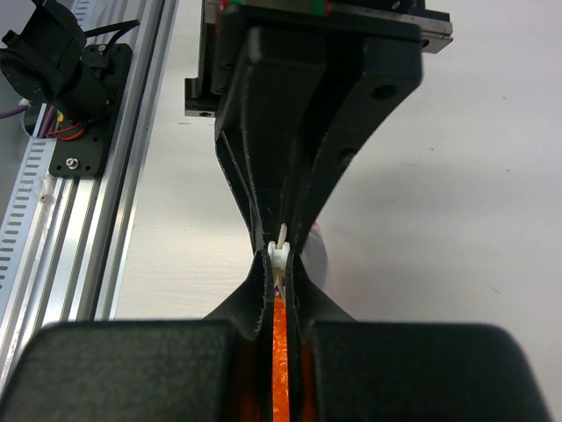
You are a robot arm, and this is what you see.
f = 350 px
Input: Guess how far the point at [382, 309] is from the lens. Measure in mm.
Output: 340 millimetres
Input: Would you say the point at [429, 265] or the point at [387, 12] is farther from the camera?
Output: The point at [429, 265]
Input: depth of the point at [225, 34]
Measure in mm.
Output: 88 millimetres
Input: How far do you reckon the point at [471, 261] is from the point at [225, 34]? Measure in mm.
Output: 340 millimetres
Input: What's the length of the vector from the point at [195, 207] to the point at [429, 265]? Measure in mm.
Output: 262 millimetres
